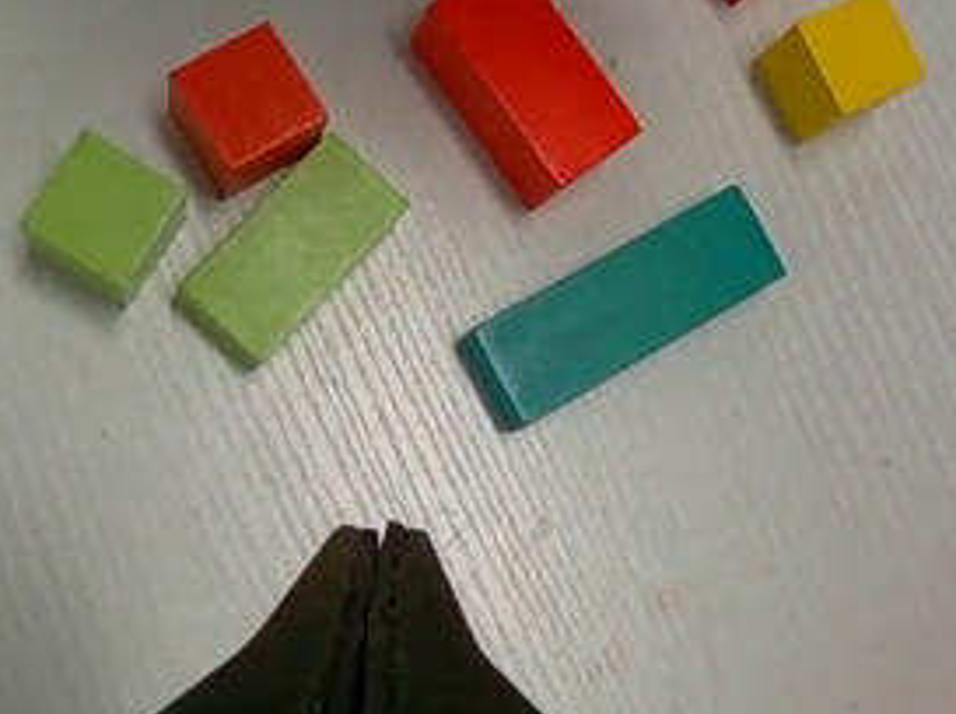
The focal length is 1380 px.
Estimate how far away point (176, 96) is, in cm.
29.0
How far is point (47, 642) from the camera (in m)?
0.293
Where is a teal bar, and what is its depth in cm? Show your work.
Location: (625, 306)
Edge pixels: (476, 390), (764, 230)
Size in the image = √((764 - 476)² + (390 - 230)²) = 329 px
Real size ≈ 7.8 cm
Depth = focal length × real size / size in the image = 1380 × 7.8 / 329 = 32.7 cm
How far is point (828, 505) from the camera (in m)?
0.332
